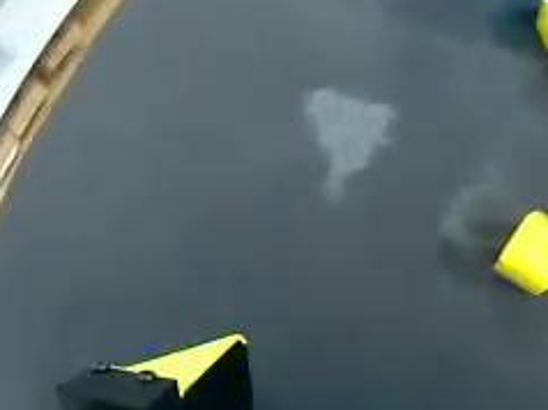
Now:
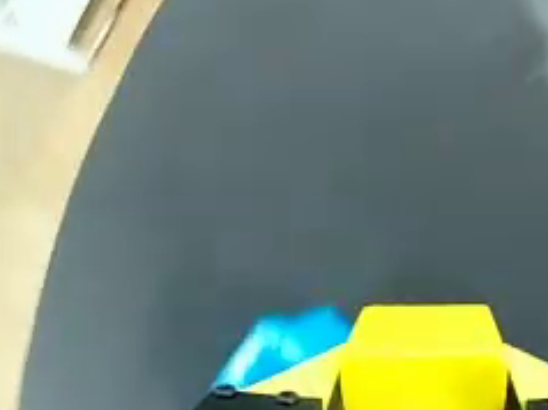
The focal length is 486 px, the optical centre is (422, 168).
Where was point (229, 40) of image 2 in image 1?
[81, 172]
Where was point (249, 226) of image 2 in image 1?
[95, 335]
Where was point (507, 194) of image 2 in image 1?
[297, 302]
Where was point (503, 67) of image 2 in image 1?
[291, 190]
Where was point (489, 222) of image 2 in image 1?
[283, 327]
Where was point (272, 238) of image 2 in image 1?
[113, 345]
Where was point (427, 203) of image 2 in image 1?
[230, 313]
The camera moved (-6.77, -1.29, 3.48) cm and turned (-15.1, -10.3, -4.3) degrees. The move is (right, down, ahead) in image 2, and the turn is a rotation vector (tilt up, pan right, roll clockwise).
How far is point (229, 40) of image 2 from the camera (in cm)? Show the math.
Same point in image 1: (81, 172)
Lens distortion: too large to triangulate
Depth ≈ 28.5 cm
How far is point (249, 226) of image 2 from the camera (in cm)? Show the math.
Same point in image 1: (95, 335)
Lens distortion: too large to triangulate
Depth ≈ 26.7 cm
